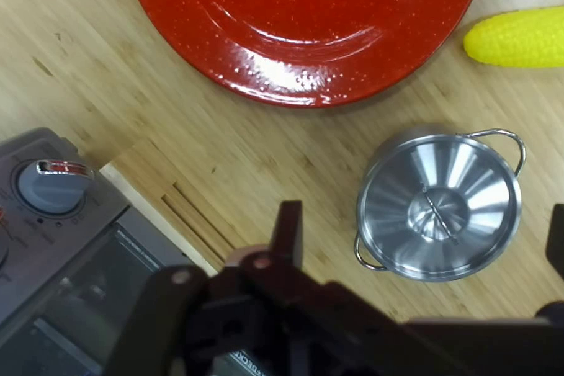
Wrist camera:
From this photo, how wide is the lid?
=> 11.9 centimeters
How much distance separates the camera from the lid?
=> 33.1 centimeters
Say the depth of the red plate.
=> 34.0 centimeters
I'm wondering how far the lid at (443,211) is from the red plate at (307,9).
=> 18.1 centimeters
